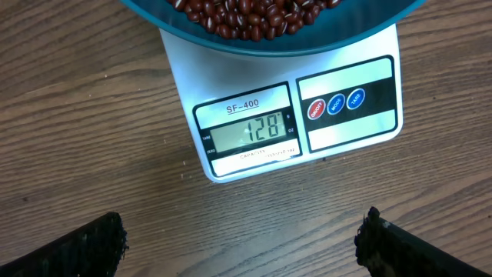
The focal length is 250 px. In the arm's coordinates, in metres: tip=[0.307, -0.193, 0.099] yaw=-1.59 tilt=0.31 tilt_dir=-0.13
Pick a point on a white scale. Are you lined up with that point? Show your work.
White scale: pixel (280, 111)
Where the gripper would land: (241, 165)
Offset right in the picture: about 0.028 m
Offset up in the picture: about 0.041 m
Picture right, in the arm's axes = (cos(yaw), sin(yaw)) = (cos(-1.59), sin(-1.59)) = (-0.019, -1.000)
Picture up, in the arm's axes = (-sin(yaw), cos(yaw)) = (1.000, -0.019)
Move = offset right * picture right + offset up * picture up = 0.028 * (-0.019, -1.000) + 0.041 * (1.000, -0.019) = (0.040, -0.029) m
Target = tip + move = (0.307, -0.193) + (0.040, -0.029) = (0.347, -0.222) m
Distance to move = sqrt(0.040^2 + (-0.029)^2) = 0.049 m
Lined up (within 0.02 m)? 0.049 >= 0.02, so no
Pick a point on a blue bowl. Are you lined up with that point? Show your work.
Blue bowl: pixel (359, 22)
Where the gripper would land: (241, 165)
Offset right in the picture: about 0.047 m
Offset up in the picture: about 0.080 m
Picture right, in the arm's axes = (cos(yaw), sin(yaw)) = (cos(-1.59), sin(-1.59)) = (-0.019, -1.000)
Picture up, in the arm's axes = (-sin(yaw), cos(yaw)) = (1.000, -0.019)
Move = offset right * picture right + offset up * picture up = 0.047 * (-0.019, -1.000) + 0.080 * (1.000, -0.019) = (0.079, -0.049) m
Target = tip + move = (0.307, -0.193) + (0.079, -0.049) = (0.386, -0.242) m
Distance to move = sqrt(0.079^2 + (-0.049)^2) = 0.093 m
Lined up (within 0.02 m)? 0.093 >= 0.02, so no
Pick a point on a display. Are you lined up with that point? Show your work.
Display: pixel (264, 128)
Where the gripper would land: (241, 165)
Offset right in the picture: about 0.016 m
Offset up in the picture: about 0.028 m
Picture right, in the arm's axes = (cos(yaw), sin(yaw)) = (cos(-1.59), sin(-1.59)) = (-0.019, -1.000)
Picture up, in the arm's axes = (-sin(yaw), cos(yaw)) = (1.000, -0.019)
Move = offset right * picture right + offset up * picture up = 0.016 * (-0.019, -1.000) + 0.028 * (1.000, -0.019) = (0.028, -0.017) m
Target = tip + move = (0.307, -0.193) + (0.028, -0.017) = (0.335, -0.210) m
Distance to move = sqrt(0.028^2 + (-0.017)^2) = 0.033 m
Lined up (within 0.02 m)? 0.033 >= 0.02, so no
